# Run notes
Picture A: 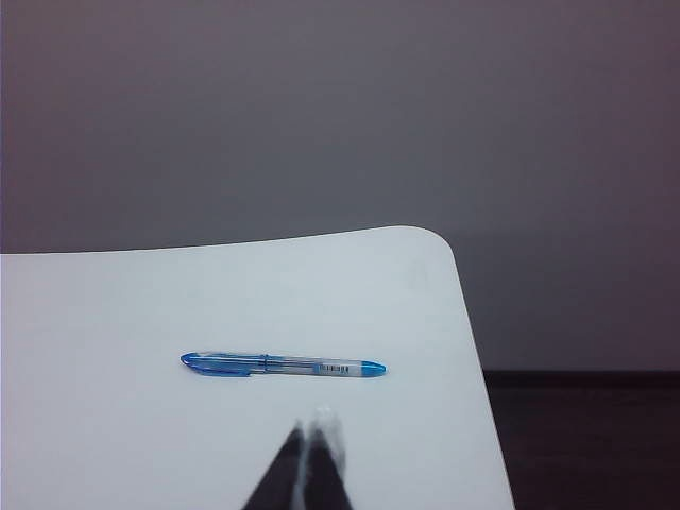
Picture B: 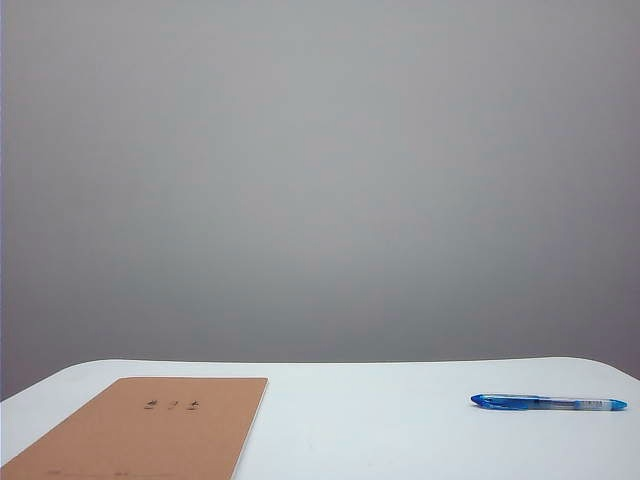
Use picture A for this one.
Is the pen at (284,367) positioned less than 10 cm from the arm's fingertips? nope
